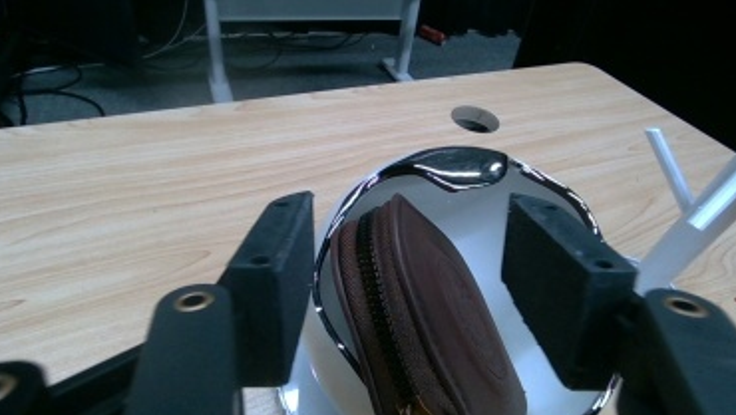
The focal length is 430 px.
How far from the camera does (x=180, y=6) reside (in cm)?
163.9

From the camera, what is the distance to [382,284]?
0.128 metres

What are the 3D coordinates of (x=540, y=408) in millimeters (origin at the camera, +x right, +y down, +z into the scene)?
(66, 77, 166)

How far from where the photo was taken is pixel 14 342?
21.8 centimetres

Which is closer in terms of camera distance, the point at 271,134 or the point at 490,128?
the point at 271,134

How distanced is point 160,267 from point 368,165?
175 millimetres

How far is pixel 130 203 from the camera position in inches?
11.65

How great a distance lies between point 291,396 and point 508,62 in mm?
2338

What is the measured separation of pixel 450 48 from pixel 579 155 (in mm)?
2039

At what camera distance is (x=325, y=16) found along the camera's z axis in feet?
5.335

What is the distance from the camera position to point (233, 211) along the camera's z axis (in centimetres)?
30.3

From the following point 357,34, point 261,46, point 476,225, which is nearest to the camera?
point 476,225

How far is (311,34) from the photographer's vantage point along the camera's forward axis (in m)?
2.085

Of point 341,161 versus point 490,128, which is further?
point 490,128

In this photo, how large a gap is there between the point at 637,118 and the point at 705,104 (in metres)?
0.861

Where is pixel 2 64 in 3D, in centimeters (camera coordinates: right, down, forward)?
(-117.4, -46.1, 137.4)

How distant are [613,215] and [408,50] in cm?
158.7

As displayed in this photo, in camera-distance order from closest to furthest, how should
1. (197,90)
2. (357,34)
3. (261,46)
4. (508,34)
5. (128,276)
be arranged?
(128,276) → (197,90) → (261,46) → (357,34) → (508,34)

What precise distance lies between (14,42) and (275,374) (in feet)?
6.292

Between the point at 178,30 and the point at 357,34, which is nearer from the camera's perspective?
the point at 178,30

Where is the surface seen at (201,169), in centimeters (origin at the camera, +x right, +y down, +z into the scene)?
(-12.7, -2.9, 33.1)

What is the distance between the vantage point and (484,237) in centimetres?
22.3

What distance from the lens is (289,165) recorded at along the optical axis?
13.64 inches
